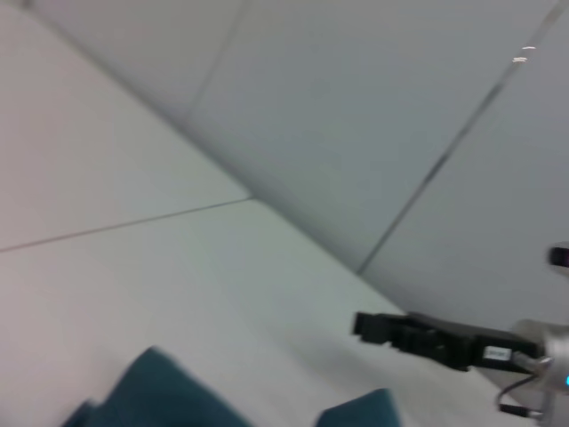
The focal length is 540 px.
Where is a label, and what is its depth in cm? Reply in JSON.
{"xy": [496, 353], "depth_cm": 45.6}
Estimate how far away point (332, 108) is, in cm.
80.7
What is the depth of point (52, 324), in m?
0.41
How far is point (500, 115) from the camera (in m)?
0.71
